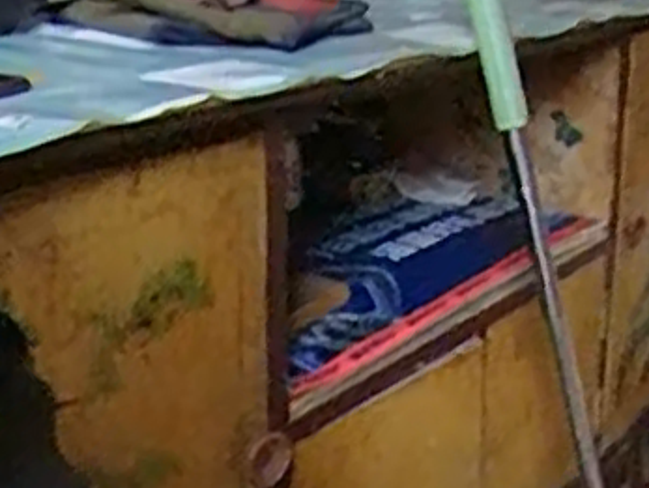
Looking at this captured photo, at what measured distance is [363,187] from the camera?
4.806 ft

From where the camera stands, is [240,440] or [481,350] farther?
[481,350]

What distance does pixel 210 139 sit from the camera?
30.80 inches

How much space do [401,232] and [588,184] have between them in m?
0.27

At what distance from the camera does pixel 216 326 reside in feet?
2.78

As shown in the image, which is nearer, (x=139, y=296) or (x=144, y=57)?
(x=139, y=296)

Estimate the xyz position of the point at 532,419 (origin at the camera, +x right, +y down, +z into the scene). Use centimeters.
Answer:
(23.5, 20.0, 126.2)

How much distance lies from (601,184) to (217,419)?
2.373ft

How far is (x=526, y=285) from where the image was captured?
3.868 ft

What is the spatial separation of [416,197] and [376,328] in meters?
0.43

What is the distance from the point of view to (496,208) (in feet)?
4.65

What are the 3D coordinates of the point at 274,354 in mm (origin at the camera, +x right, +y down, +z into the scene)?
(-40, 88, 915)

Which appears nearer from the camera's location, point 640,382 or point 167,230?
point 167,230

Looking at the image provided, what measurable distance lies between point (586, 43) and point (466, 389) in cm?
47.3

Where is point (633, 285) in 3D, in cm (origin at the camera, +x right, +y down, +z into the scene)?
(41.5, 5.6, 148.1)

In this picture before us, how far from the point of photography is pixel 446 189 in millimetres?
1474

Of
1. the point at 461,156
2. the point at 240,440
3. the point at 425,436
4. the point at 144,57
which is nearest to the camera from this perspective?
the point at 240,440

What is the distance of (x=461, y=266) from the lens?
1.41m

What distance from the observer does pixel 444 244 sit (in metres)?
1.45

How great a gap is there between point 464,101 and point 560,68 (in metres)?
0.13

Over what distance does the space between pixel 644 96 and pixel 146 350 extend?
0.86 metres

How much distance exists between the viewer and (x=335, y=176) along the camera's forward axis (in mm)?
1486

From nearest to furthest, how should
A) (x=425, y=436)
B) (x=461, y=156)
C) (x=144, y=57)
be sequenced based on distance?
1. (x=144, y=57)
2. (x=425, y=436)
3. (x=461, y=156)
